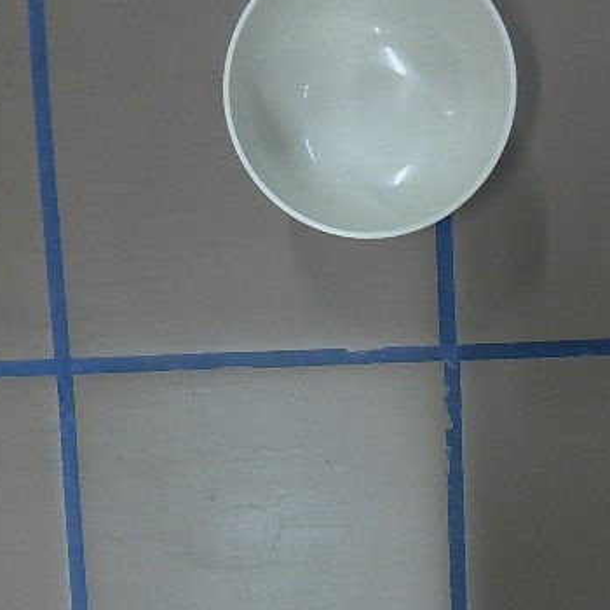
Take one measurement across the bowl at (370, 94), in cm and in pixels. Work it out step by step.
Physical size ≈ 15.7 cm
Edge pixels: (225, 112), (513, 112)
Apparent size = 513 - 225 = 288 px
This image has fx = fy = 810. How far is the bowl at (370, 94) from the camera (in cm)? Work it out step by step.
Depth = focal length × physical size / apparent size = 810 × 15.7 / 288 = 44.2 cm
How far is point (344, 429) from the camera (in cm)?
49.5
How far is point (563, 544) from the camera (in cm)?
49.8
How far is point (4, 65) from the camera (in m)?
0.480
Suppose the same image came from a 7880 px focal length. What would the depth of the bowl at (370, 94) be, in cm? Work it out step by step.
Depth = focal length × physical size / apparent size = 7880 × 15.7 / 288 = 429.6 cm
